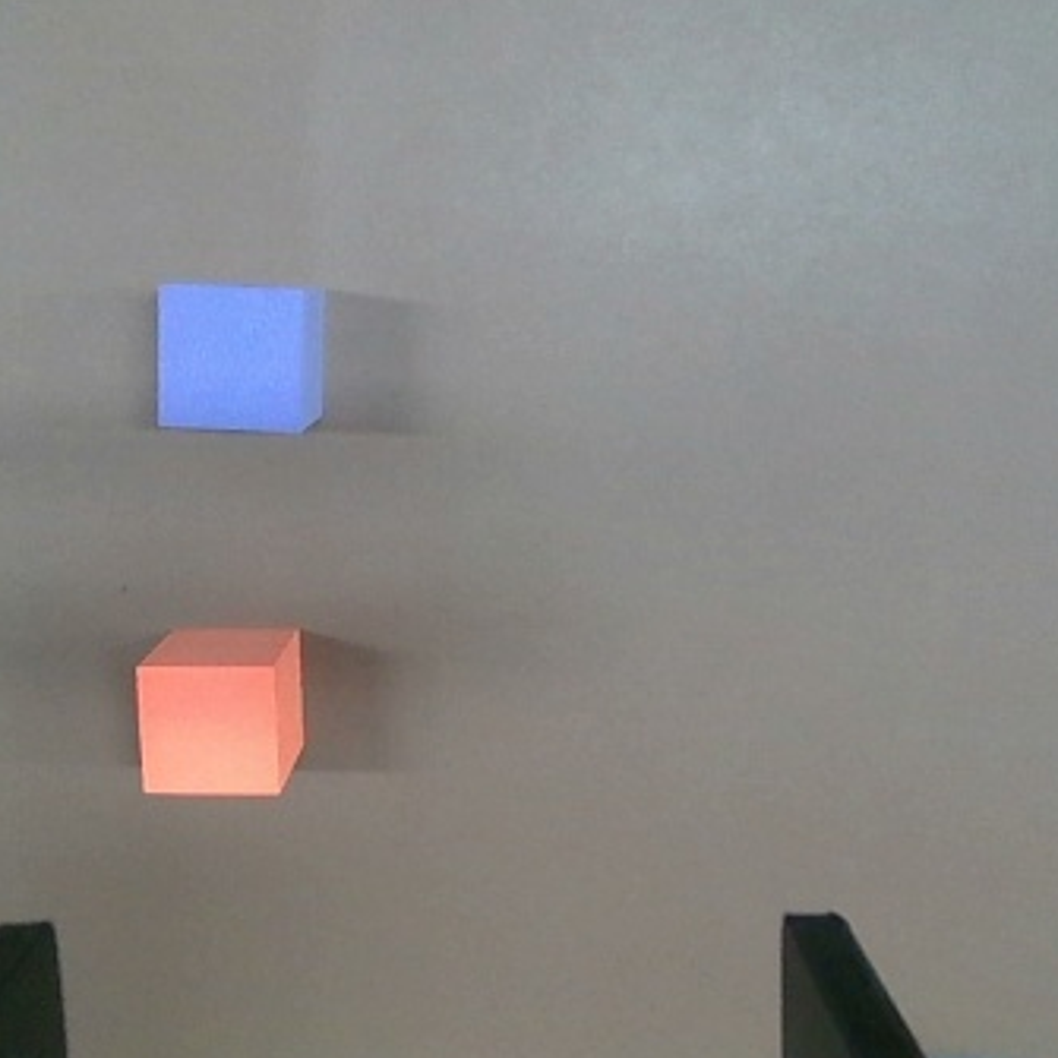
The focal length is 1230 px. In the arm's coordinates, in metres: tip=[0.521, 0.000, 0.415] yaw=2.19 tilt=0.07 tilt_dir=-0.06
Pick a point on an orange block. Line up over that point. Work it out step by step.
Orange block: at (219, 686)
Where the gripper would land: (510, 471)
Error right in the image ≈ -0.127 m
Error up in the image ≈ -0.087 m
Image right, in the arm's axes = (cos(yaw), sin(yaw)) = (cos(2.19), sin(2.19)) = (-0.580, 0.814)
Image up, in the arm's axes = (-sin(yaw), cos(yaw)) = (-0.814, -0.580)
Move = error right × image right + error up × image up = -0.127 × (-0.580, 0.814) + (-0.087) × (-0.814, -0.580) = (0.144, -0.053) m
Target = tip + move = (0.521, 0.000) + (0.144, -0.053) = (0.665, -0.053) m
Distance to move = √(0.144² + (-0.053)²) = 0.153 m
Lined up before the move (within 0.02 m)? 0.153 ≥ 0.02, so no
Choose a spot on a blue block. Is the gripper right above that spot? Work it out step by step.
Blue block: at (238, 345)
Where the gripper would land: (510, 471)
Error right in the image ≈ -0.110 m
Error up in the image ≈ 0.063 m
Image right, in the arm's axes = (cos(yaw), sin(yaw)) = (cos(2.19), sin(2.19)) = (-0.580, 0.814)
Image up, in the arm's axes = (-sin(yaw), cos(yaw)) = (-0.814, -0.580)
Move = error right × image right + error up × image up = -0.110 × (-0.580, 0.814) + 0.063 × (-0.814, -0.580) = (0.013, -0.126) m
Target = tip + move = (0.521, 0.000) + (0.013, -0.126) = (0.534, -0.126) m
Distance to move = √(0.013² + (-0.126)²) = 0.127 m
Lined up (within 0.02 m)? 0.127 ≥ 0.02, so no
